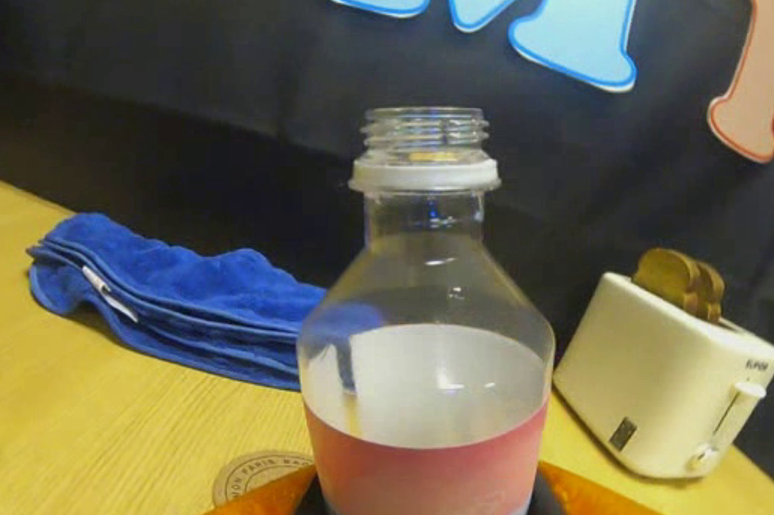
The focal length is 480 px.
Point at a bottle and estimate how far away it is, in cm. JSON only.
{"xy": [426, 346], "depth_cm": 8.8}
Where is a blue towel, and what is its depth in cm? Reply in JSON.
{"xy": [205, 313], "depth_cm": 32.4}
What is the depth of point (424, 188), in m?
0.09
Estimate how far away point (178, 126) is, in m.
0.49
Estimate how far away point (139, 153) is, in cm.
49.4
